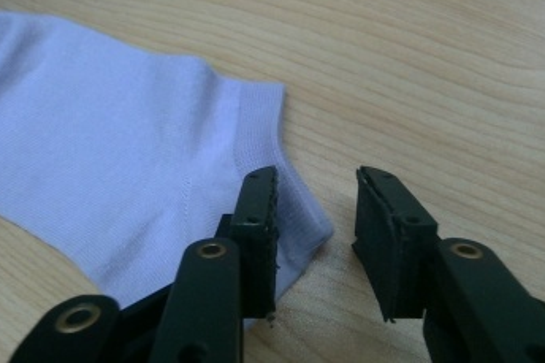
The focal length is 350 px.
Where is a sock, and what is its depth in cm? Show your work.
Location: (111, 140)
Endpoints: (98, 287), (164, 56)
Span in the image = sqrt((164 - 98)**2 + (287 - 56)**2) = 240 px
Physical span ~ 9.3 cm
Distance = focal length * physical span / span in the image = 350 * 9.3 / 240 = 13.6 cm
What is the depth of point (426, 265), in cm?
7.1
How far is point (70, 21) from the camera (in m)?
0.158
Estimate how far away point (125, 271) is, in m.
0.109
